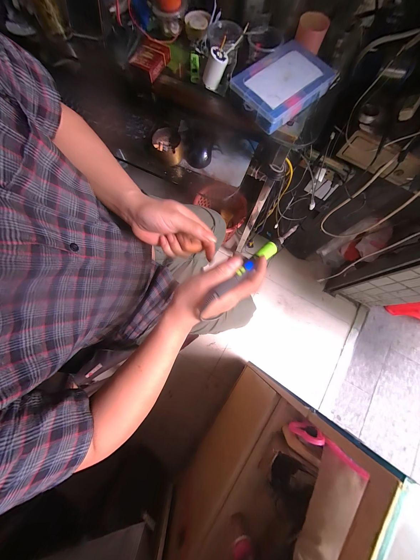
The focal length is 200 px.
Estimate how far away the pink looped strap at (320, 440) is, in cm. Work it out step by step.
Opposite edges: (294, 421), (366, 481)
Physical span ≈ 19.9 cm
Span in the image = √((366 − 294)² + (481 − 421)²) = 94 px
Depth = focal length × physical span / span in the image = 200 × 19.9 / 94 = 42.3 cm
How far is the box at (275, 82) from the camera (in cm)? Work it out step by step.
Opposite edges: (258, 123), (331, 67)
Physical span ≈ 19.4 cm
Span in the image = √((331 − 258)² + (123 − 67)²) = 92 px
Depth = focal length × physical span / span in the image = 200 × 19.4 / 92 = 42.2 cm
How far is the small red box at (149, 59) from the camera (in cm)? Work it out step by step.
Opposite edges: (168, 46), (147, 76)
Physical span ≈ 8.3 cm
Span in the image = √((168 − 147)² + (76 − 46)²) = 37 px
Depth = focal length × physical span / span in the image = 200 × 8.3 / 37 = 44.9 cm
